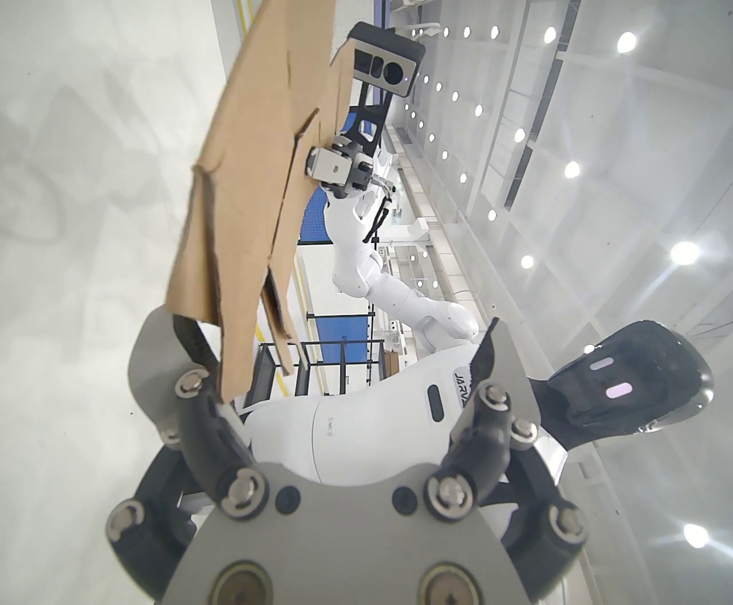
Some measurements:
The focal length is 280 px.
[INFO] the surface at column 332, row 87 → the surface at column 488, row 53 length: 6.735 m
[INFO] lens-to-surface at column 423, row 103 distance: 6.500 m
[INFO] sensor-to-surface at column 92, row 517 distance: 0.226 m
